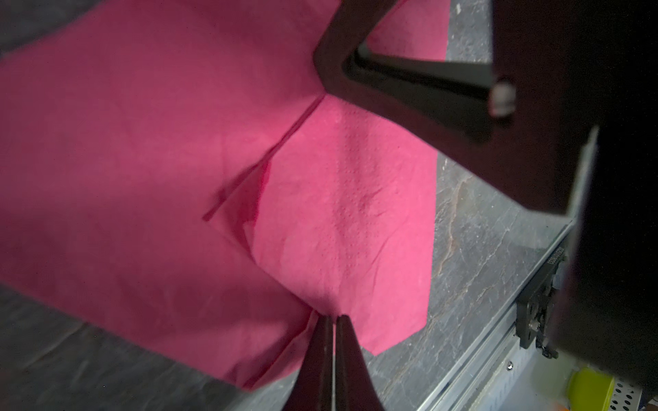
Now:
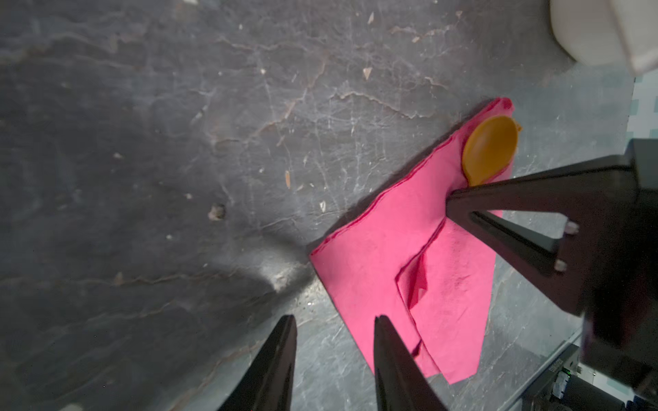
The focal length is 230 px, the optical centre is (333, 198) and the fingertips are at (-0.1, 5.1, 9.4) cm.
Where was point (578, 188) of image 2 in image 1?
out of view
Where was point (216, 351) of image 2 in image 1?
out of view
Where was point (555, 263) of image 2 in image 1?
[492, 99]
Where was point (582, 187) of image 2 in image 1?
out of view
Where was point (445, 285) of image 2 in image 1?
[342, 212]
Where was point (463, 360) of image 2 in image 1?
[395, 316]
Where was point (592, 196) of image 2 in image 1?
out of view
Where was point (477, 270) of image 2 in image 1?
[395, 177]
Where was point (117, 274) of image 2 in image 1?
out of view
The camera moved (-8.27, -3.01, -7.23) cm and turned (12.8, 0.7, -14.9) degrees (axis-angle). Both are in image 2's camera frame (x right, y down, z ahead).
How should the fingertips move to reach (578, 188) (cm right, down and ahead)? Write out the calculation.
Match in image 1: out of view, so can't triangulate
Depth ≈ 10.2 cm
Right of the camera = (x - centre x) · depth / focal length = (578 - 333) · 10.2 / 230 = 10.9 cm
Down from the camera = (y - centre y) · depth / focal length = (188 - 198) · 10.2 / 230 = -0.4 cm
Offset = (right, down, depth) - fingertips = (10.9, -0.4, 10.2) - (-0.1, 5.1, 9.4) = (11.0, -5.5, 0.8) cm
If I closed now, would that point be between the fingertips? no
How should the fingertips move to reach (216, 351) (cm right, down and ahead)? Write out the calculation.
Match in image 1: out of view, so can't triangulate
Depth ≈ 9.3 cm
Right of the camera ≈ -4.7 cm
Down from the camera ≈ 5.8 cm
Offset = (right, down, depth) - fingertips = (-4.7, 5.8, 9.3) - (-0.1, 5.1, 9.4) = (-4.6, 0.7, -0.1) cm
If I closed now, would that point be between the fingertips? maybe
